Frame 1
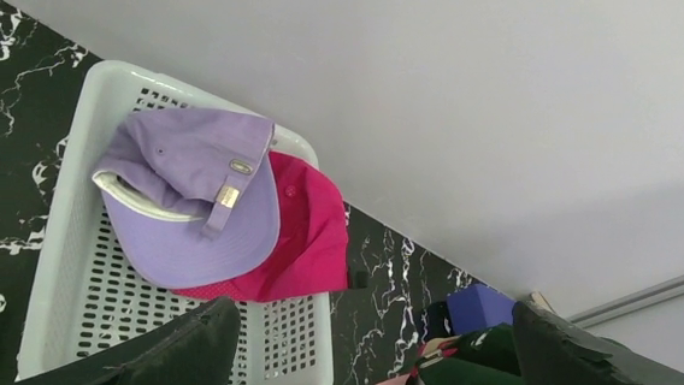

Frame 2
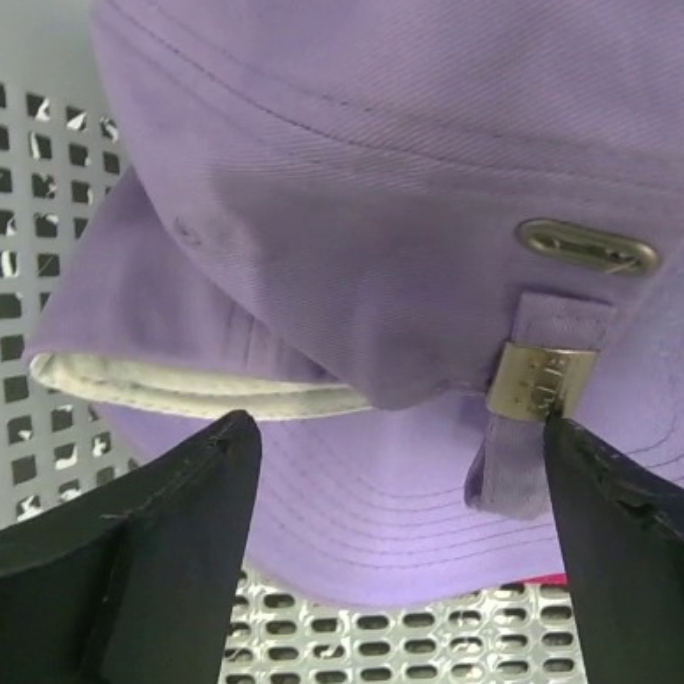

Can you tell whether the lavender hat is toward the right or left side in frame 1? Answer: left
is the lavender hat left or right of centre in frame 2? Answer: right
